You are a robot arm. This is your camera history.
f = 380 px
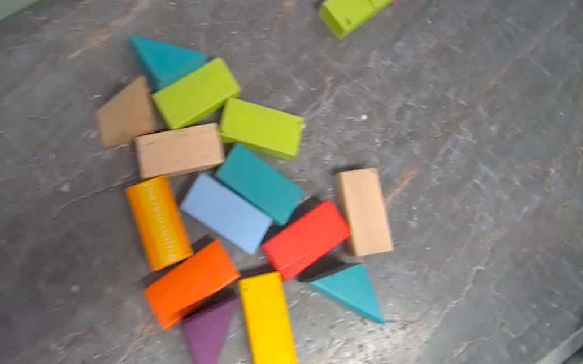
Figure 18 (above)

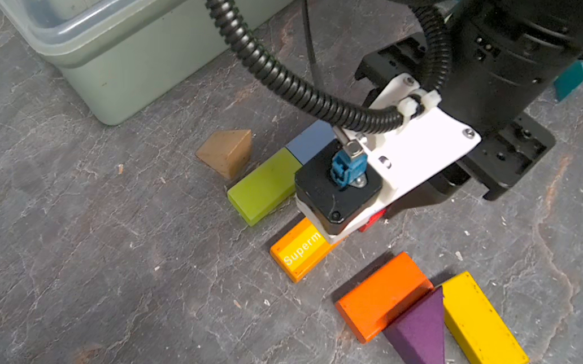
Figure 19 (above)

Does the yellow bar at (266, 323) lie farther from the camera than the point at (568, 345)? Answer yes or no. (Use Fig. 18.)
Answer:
no
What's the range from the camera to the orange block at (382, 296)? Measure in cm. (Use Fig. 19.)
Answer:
The orange block at (382, 296) sits about 27.1 cm away.
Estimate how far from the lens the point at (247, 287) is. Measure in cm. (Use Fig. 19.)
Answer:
The depth is 27.8 cm.
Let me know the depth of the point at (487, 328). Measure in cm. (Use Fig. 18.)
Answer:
Roughly 31.5 cm from the viewpoint.
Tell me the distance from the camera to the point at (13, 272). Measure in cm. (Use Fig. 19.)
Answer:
Roughly 26.3 cm.
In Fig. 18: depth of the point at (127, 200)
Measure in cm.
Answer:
Roughly 26.2 cm.
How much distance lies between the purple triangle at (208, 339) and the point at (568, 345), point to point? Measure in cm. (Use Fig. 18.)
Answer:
I get 27.9 cm.
